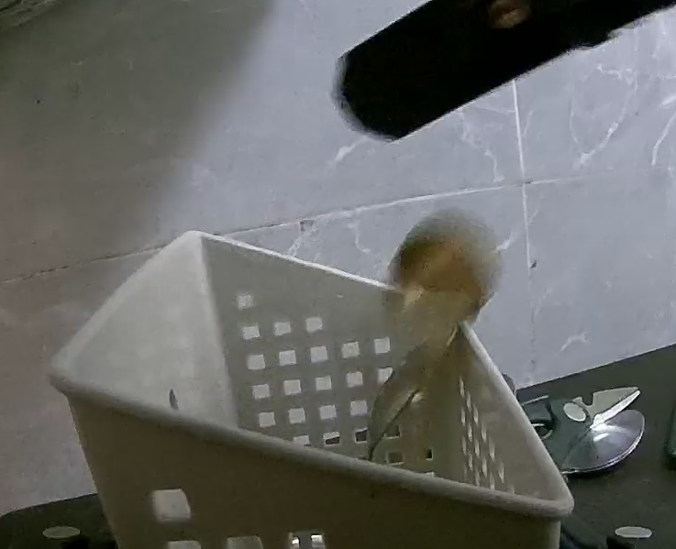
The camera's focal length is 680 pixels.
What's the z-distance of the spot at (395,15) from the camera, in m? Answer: Depth: 0.392 m.
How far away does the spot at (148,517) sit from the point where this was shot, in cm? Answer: The camera is 9.7 cm from the spot at (148,517).
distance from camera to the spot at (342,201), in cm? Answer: The spot at (342,201) sits about 40.6 cm away.
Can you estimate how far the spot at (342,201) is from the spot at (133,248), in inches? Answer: My estimate is 4.9 in.
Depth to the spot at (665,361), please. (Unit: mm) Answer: About 466 mm from the camera.
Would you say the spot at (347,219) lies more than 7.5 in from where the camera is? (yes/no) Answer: yes
